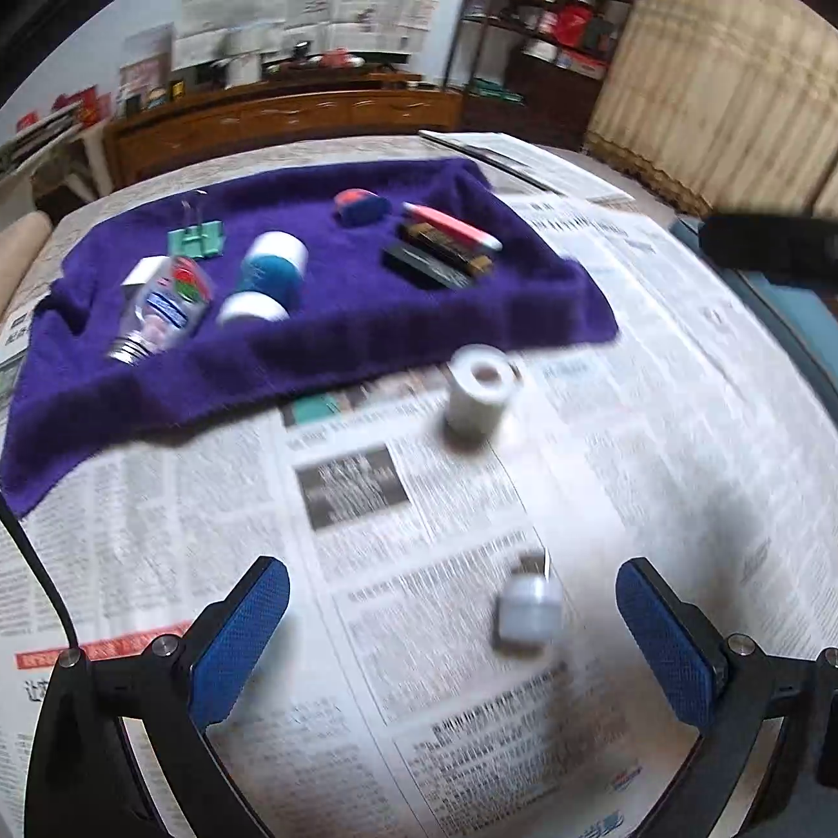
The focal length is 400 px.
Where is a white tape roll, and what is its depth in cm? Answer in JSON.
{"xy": [483, 380], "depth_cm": 17.2}
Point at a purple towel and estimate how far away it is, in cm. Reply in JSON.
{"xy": [361, 324], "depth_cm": 16.6}
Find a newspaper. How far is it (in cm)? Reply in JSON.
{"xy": [680, 443], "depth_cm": 21.1}
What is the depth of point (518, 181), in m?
0.39
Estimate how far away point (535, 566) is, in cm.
15.6
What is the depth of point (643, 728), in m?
0.12
